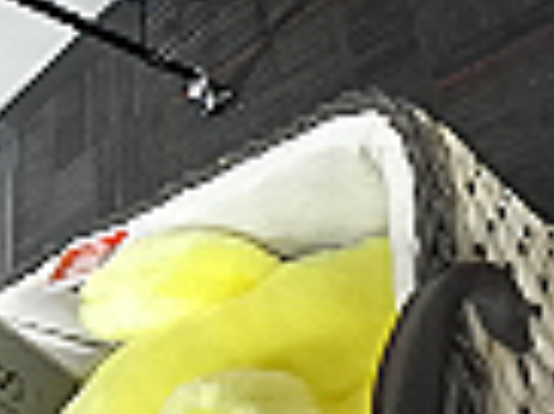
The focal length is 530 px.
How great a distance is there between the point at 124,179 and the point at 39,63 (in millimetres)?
543

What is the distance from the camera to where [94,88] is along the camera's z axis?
1.612 metres

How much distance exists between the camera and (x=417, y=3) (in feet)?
3.011

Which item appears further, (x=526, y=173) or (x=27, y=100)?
(x=27, y=100)

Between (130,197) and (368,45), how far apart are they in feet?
2.397

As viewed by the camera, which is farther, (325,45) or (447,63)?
(325,45)

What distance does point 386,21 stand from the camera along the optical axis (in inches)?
37.50

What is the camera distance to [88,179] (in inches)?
60.39

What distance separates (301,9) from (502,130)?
0.520m

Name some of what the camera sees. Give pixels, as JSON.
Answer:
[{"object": "woven wall", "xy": [550, 264]}]

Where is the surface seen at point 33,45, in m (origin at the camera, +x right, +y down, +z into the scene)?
(-0.716, -0.475, 1.563)

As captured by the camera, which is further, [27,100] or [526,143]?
[27,100]

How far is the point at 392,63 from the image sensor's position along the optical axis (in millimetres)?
929

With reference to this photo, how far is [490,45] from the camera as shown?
32.13 inches

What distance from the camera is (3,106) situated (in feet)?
5.900

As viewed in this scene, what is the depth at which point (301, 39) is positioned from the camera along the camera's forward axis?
1.082 metres

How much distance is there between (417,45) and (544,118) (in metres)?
0.259

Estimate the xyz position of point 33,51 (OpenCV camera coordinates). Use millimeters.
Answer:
(-728, -466, 1591)
